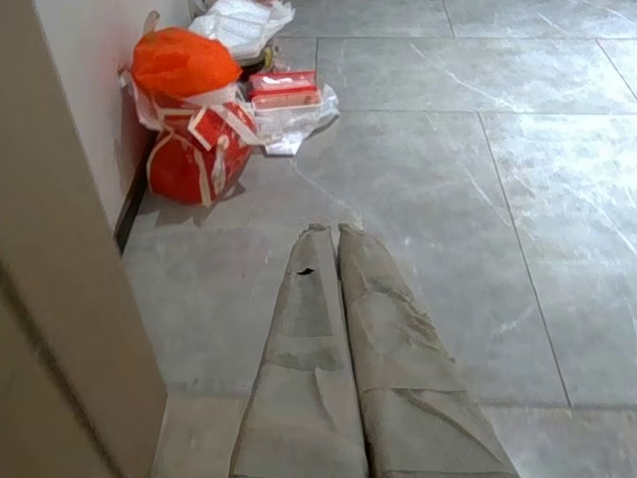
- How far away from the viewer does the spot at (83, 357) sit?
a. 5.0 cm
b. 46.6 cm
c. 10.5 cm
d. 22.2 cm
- b.
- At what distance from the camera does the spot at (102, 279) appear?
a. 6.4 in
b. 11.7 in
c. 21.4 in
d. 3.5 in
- c.
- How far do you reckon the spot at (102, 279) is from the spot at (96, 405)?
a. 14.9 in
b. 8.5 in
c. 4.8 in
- c.
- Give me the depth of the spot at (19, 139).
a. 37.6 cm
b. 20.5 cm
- a.
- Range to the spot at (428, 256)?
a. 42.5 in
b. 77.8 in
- a.
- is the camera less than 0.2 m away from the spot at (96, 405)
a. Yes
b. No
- b.
